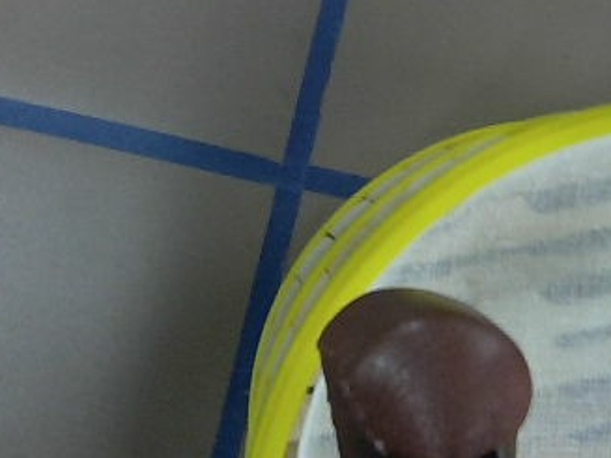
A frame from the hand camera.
Input: Find the distance between the spot at pixel 587,372 and the spot at pixel 144,387. [millimetres] Leave out the unit.
Output: 164
Input: Camera-to-spot at pixel 195,79 range? [millimetres] Leave out the unit.
Output: 324
Input: Less than 100 millimetres between the lens and the spot at pixel 6,143? (Y/N)
Output: N
Input: How big is the depth gap between the spot at pixel 111,251 and the spot at pixel 438,298? [millimetres] Leave out the unit.
Output: 177
